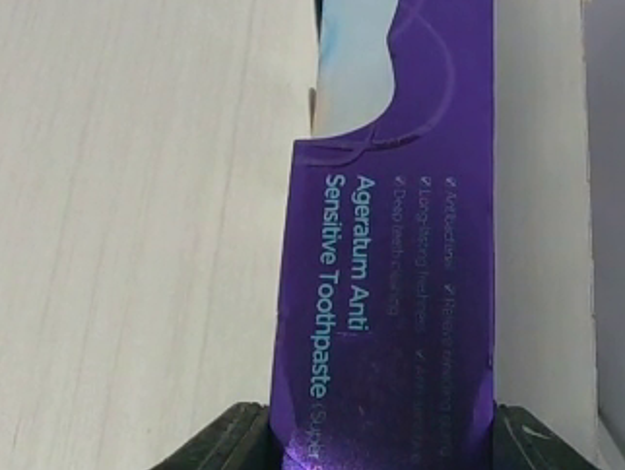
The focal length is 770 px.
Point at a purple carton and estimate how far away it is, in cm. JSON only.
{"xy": [381, 371], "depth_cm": 13.4}
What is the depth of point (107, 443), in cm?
17.9
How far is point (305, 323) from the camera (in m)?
0.14
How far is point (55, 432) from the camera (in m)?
0.18
